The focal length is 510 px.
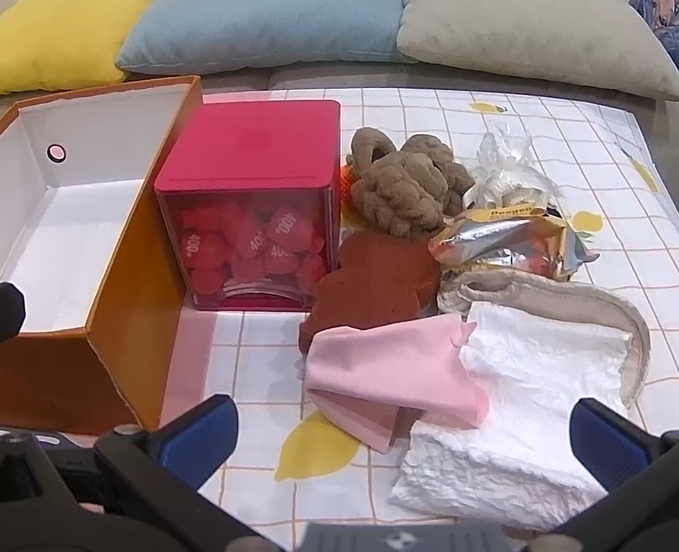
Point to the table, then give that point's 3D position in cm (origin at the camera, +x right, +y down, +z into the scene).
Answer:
(653,227), at (32.2, -5.1, 45.9)

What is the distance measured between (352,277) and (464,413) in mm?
134

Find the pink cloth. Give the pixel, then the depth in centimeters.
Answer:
[396,376], 29.7 centimeters

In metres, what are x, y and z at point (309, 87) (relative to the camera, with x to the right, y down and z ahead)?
(-0.049, -0.277, 0.726)

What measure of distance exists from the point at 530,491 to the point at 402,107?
501 millimetres

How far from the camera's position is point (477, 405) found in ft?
0.92

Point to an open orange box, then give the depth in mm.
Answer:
(69,358), 255 mm

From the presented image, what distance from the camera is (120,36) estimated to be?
26.96 inches

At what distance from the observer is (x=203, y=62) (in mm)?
685

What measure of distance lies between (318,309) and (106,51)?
0.59 metres

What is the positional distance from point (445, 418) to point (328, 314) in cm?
10.5

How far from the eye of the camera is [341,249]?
1.279 ft

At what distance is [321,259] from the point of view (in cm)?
37.0

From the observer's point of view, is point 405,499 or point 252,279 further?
point 252,279

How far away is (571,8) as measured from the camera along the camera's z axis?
65.3 centimetres

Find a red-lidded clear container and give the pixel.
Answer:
(254, 199)

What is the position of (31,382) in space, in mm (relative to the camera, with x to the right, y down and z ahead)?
(-195, 65, 277)

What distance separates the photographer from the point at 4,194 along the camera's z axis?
17.28 inches

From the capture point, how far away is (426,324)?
31.8 centimetres

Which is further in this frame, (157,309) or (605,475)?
(157,309)

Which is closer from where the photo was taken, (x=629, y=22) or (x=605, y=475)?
(x=605, y=475)
